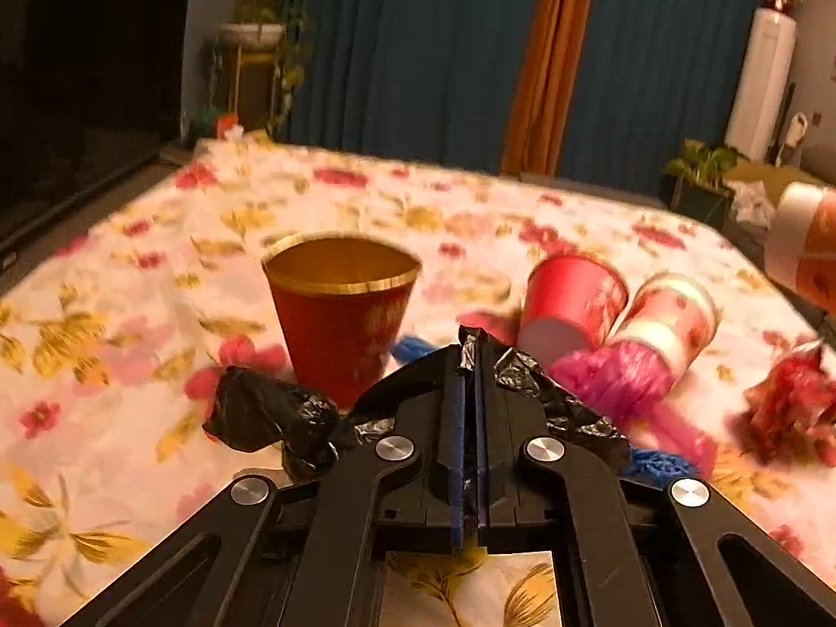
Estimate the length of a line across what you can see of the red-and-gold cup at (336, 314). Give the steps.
Physical size ≈ 6.9 cm
Endpoints: (270, 292), (397, 336)
Apparent size = √((397 − 270)² + (336 − 292)²) = 134 px
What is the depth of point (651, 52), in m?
2.858
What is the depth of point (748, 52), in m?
2.709
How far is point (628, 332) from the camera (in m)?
0.280
